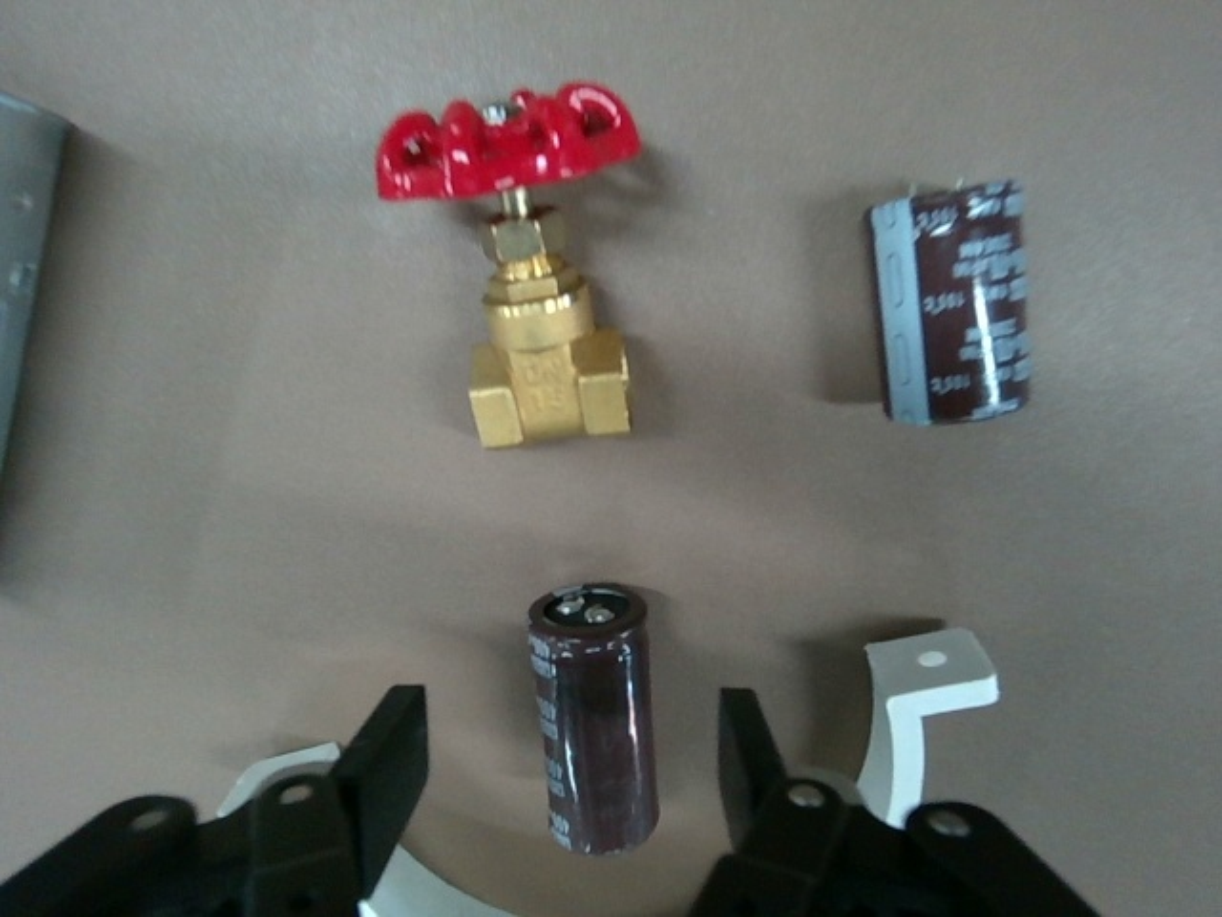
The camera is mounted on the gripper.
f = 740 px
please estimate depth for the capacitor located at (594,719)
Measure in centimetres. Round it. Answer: 18
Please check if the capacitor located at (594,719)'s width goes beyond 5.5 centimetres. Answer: nope
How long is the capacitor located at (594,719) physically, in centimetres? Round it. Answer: 7
